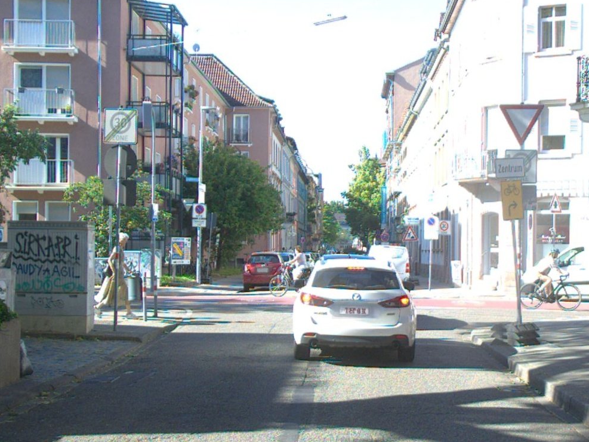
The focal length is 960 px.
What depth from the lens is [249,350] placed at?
52.2 ft

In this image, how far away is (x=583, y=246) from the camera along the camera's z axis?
101ft

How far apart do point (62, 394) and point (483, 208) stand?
29.1 m

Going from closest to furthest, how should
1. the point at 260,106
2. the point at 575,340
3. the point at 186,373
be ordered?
the point at 186,373 < the point at 575,340 < the point at 260,106

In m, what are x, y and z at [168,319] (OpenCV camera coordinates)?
(-2.72, 2.04, 21.16)

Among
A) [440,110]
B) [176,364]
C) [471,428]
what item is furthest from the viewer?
[440,110]

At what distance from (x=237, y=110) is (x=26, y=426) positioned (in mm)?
69663

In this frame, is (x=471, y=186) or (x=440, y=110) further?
(x=440, y=110)

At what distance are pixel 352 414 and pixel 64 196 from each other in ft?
113

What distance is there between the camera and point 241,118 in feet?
257

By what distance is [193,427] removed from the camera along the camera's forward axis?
879 centimetres

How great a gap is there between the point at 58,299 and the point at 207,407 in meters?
8.02

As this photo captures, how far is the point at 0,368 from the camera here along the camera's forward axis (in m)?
11.1

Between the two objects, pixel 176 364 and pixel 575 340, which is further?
pixel 575 340

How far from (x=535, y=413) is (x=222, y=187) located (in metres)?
42.5

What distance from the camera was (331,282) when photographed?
13.8 m

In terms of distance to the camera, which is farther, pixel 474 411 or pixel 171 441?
pixel 474 411

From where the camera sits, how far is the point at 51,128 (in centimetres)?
4233

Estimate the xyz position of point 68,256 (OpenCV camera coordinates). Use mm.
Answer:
(-3934, 600, 17247)

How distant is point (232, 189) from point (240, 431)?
42.6 meters

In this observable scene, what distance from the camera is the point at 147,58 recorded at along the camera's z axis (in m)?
43.4

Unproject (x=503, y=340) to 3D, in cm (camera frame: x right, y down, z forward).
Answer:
(350, 189, 1586)

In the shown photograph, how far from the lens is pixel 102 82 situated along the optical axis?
42.2 metres
